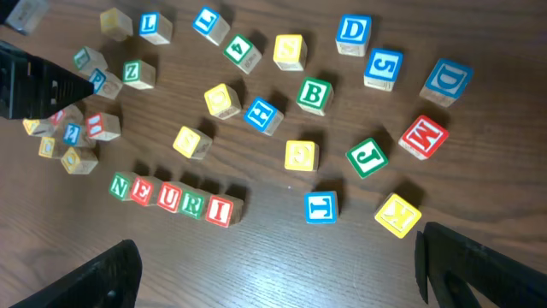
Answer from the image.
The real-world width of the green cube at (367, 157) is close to 3.0 centimetres.
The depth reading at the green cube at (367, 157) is 26.8 centimetres.
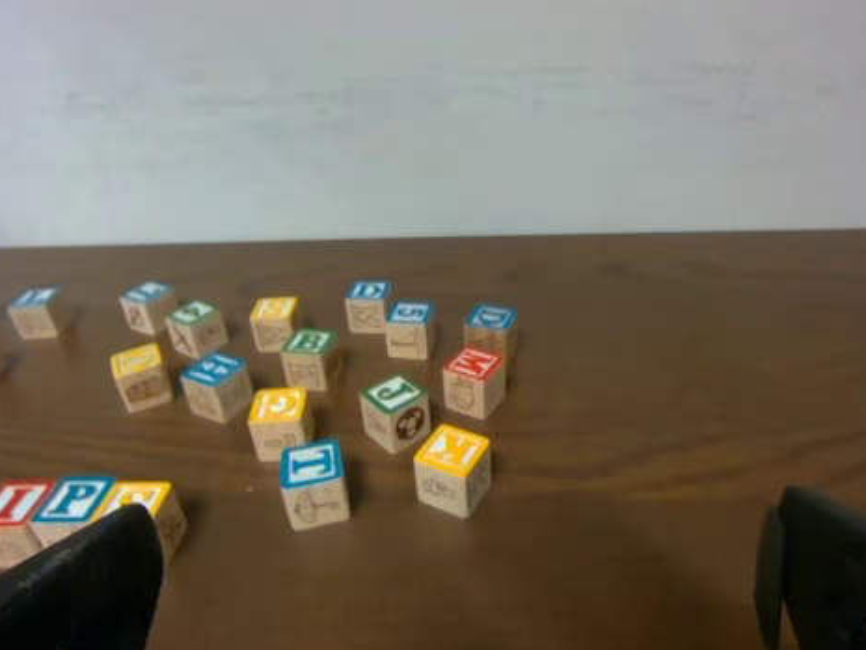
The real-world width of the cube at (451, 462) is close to 4.3 centimetres.
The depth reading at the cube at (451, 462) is 30.1 centimetres.
